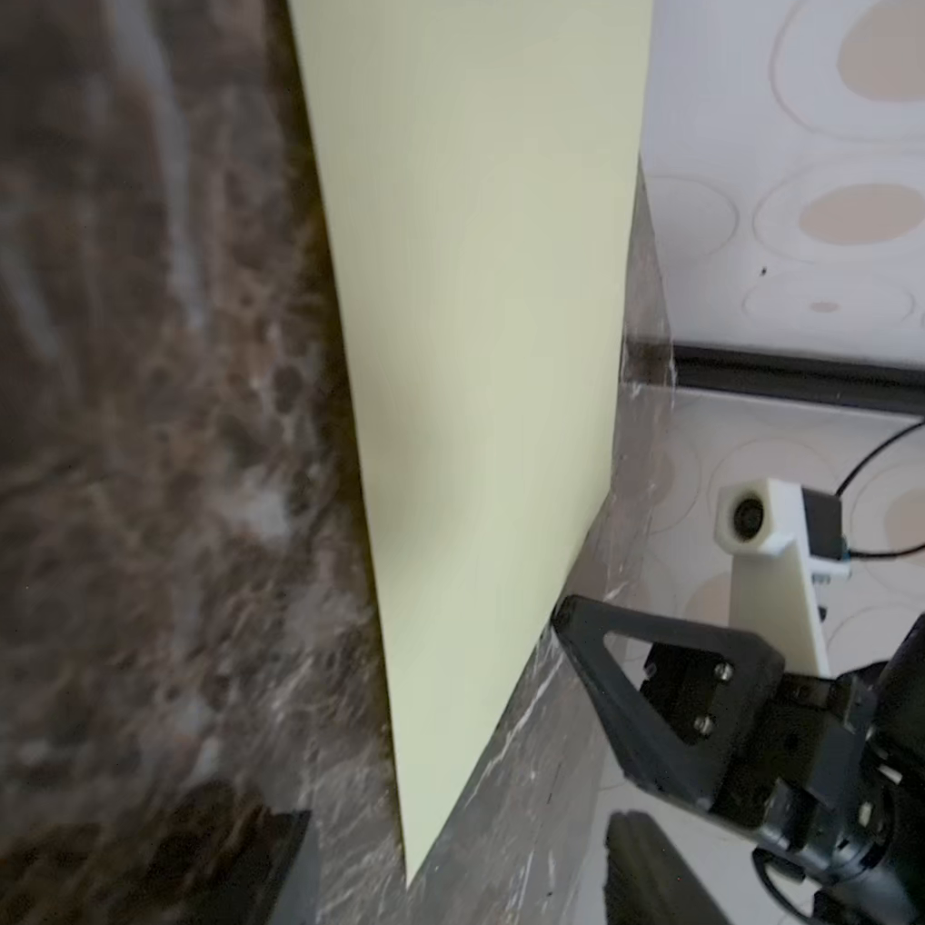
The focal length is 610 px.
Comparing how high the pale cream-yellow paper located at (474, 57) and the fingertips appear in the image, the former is higher.
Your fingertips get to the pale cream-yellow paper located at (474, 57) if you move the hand 0.1 in to the right, 4.1 in up and 2.6 in forward.
